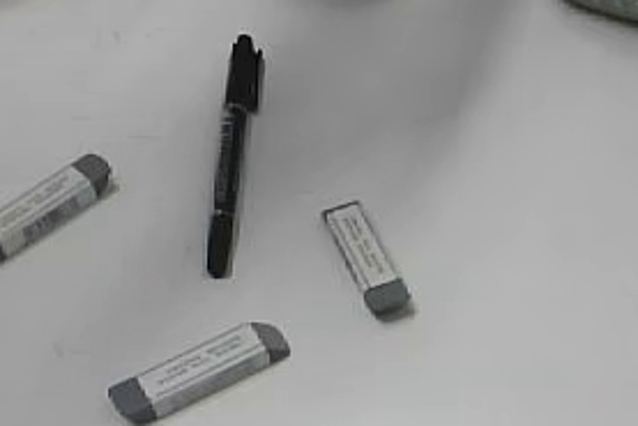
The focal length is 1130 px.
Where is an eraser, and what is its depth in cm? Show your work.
Pixel: (256, 346)
Edges: (119, 412), (280, 333)
Size in pixels = sqrt((280 - 119)**2 + (412 - 333)**2) = 179 px
Physical size ~ 6.1 cm
Distance = focal length * physical size / size in pixels = 1130 * 6.1 / 179 = 38.5 cm
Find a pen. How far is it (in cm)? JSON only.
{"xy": [245, 65], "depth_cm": 48.8}
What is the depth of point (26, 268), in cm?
43.0
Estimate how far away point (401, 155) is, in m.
0.465
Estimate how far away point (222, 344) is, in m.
0.395
